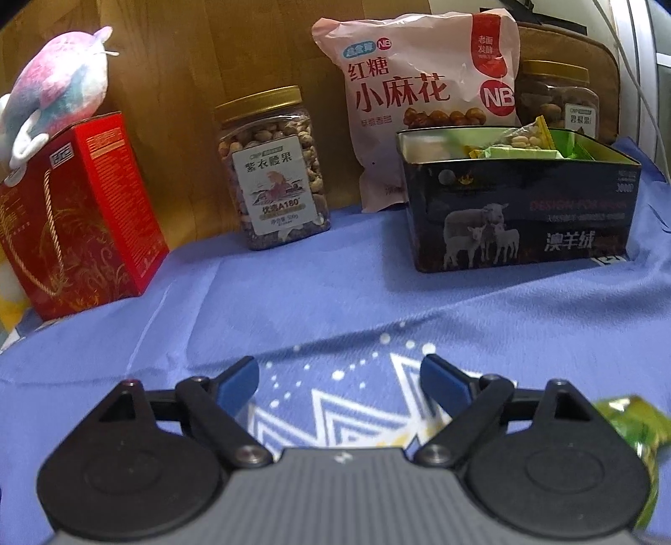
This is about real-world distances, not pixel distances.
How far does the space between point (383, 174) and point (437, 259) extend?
149mm

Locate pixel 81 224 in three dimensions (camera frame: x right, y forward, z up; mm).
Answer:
(-256, 221, 62)

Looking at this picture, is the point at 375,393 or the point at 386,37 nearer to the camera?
the point at 375,393

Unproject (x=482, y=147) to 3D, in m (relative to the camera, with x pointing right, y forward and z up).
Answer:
(0.137, 0.264, 0.138)

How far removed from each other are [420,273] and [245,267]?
152 millimetres

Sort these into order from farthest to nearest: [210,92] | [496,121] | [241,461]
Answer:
[210,92] → [496,121] → [241,461]

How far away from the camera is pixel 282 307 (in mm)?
210

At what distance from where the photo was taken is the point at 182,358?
0.595ft

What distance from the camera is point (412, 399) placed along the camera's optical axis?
0.139m

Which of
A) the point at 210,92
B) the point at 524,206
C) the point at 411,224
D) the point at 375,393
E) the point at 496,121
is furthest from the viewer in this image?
the point at 210,92

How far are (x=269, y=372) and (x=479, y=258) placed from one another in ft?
0.525

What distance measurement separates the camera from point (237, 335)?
19.2cm

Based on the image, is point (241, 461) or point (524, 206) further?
point (524, 206)

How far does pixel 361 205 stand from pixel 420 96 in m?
0.149

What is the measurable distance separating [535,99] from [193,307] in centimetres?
41.8

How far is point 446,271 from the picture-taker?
8.62 inches

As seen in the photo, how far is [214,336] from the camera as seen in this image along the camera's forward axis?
0.639ft

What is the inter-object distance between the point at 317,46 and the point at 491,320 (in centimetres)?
32.9

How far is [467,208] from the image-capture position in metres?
0.187

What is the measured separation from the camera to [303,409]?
145 millimetres

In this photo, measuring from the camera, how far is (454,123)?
0.860ft

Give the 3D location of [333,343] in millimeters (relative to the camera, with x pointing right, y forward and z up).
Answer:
(-6, 172, -31)

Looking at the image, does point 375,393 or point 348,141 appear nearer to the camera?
point 375,393
